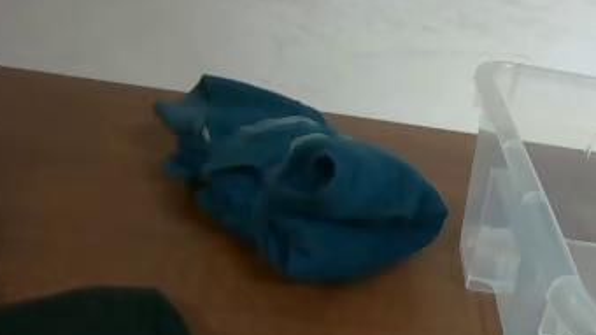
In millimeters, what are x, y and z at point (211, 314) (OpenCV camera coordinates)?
(-51, 89, 351)

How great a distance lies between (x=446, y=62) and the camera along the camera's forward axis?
592mm

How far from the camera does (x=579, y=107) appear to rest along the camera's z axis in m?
0.376

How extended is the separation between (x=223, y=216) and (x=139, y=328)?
134 millimetres

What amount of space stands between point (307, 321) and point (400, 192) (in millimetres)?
102

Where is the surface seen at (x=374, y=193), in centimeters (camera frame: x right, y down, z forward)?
(5.0, 1.7, 36.2)

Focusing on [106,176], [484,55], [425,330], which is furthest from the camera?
[484,55]

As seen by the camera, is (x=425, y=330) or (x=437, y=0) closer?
(x=425, y=330)

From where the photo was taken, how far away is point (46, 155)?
50.6 cm

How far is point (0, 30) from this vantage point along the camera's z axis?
0.655 meters

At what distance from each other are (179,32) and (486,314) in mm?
430

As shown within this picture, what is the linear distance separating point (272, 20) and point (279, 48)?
2.9 cm

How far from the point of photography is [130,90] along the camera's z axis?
0.643m

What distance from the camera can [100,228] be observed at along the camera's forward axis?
1.382 feet

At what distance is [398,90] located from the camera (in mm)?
614

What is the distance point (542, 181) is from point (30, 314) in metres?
0.337

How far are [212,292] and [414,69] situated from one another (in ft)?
1.133

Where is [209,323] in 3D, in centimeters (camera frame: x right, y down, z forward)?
(-5.1, 9.3, 34.3)

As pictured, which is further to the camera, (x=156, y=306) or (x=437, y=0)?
(x=437, y=0)

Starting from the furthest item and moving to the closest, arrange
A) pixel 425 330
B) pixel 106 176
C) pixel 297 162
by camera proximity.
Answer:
pixel 106 176
pixel 297 162
pixel 425 330

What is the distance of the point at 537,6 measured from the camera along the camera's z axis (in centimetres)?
55.1

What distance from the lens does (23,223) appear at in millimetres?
420

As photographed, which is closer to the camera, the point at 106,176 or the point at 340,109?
the point at 106,176
